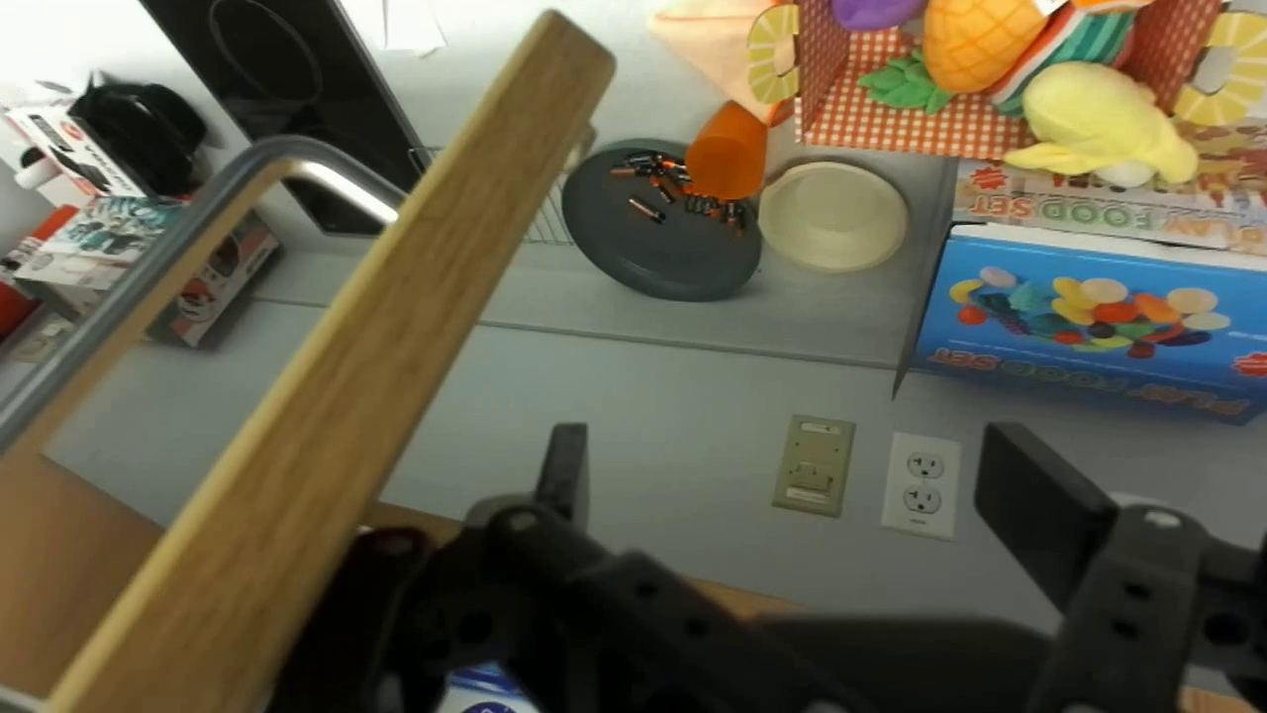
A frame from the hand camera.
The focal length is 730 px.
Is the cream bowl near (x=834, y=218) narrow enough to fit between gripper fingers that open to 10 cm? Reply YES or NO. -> NO.
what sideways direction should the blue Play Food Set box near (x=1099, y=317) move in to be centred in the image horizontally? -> Left.
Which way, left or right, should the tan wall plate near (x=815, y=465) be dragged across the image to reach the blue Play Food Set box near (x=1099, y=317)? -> Right.
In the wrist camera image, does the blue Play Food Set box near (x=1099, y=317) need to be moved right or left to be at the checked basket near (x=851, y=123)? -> Left.
